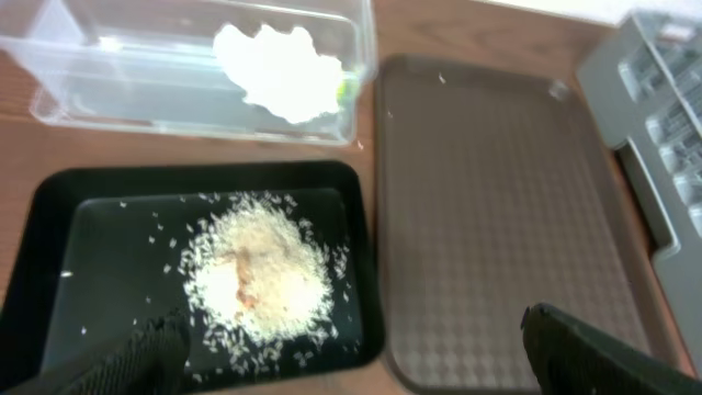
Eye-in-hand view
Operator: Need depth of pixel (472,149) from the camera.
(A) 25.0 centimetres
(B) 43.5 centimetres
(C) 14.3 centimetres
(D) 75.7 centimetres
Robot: B
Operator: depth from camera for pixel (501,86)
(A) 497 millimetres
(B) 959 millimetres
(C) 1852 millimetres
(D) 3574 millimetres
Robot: A
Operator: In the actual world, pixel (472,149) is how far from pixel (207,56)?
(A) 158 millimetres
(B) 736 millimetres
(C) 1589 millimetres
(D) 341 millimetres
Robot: D
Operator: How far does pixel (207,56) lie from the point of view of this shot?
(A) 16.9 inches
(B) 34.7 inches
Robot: A
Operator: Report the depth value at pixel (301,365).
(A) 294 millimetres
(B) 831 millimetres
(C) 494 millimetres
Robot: A
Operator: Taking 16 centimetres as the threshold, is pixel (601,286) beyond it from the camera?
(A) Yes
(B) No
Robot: A
